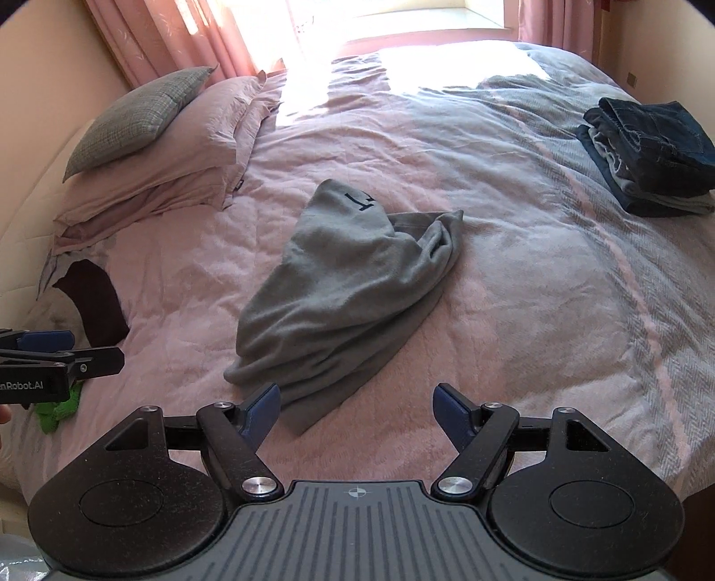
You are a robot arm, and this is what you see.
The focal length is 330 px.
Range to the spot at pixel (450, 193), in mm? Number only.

566

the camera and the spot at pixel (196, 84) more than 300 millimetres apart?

yes

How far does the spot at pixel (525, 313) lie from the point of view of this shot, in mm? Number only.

408

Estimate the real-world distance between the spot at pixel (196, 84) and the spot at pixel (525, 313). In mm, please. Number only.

959

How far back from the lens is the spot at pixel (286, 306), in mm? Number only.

423

